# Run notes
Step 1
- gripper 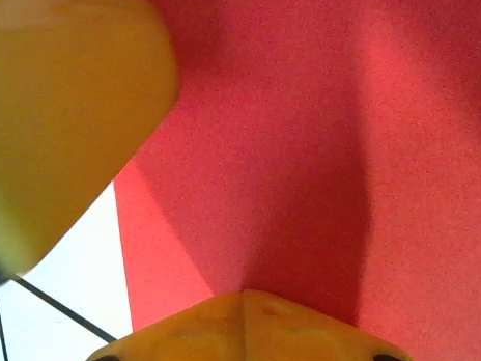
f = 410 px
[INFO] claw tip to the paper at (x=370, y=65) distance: 6.0cm
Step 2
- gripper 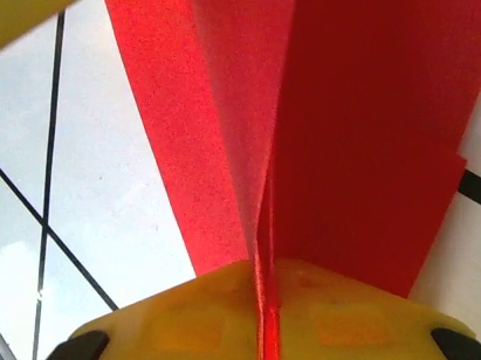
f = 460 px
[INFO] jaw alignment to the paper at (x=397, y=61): 2.0cm to the right, then 4.8cm up
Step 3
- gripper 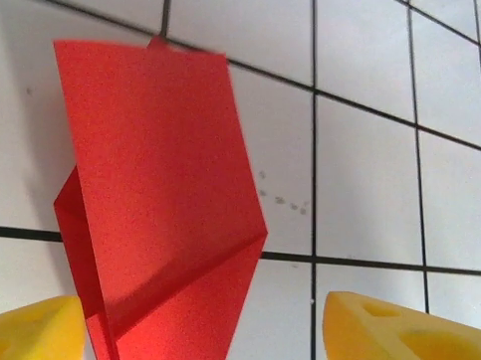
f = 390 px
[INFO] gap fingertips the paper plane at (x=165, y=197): 7.8cm
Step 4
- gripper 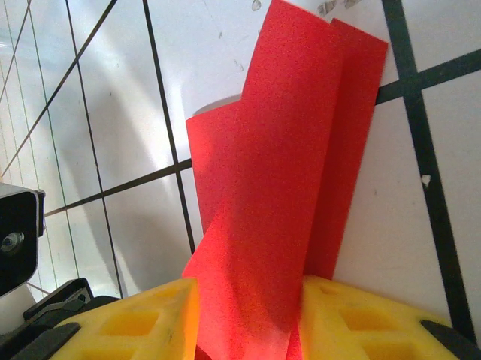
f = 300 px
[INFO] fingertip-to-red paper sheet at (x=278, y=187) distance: 3.5cm
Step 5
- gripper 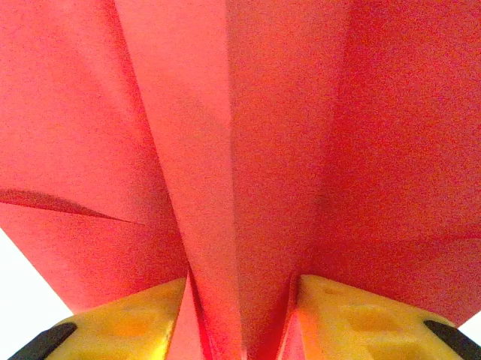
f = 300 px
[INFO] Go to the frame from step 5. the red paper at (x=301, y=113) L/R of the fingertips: Right
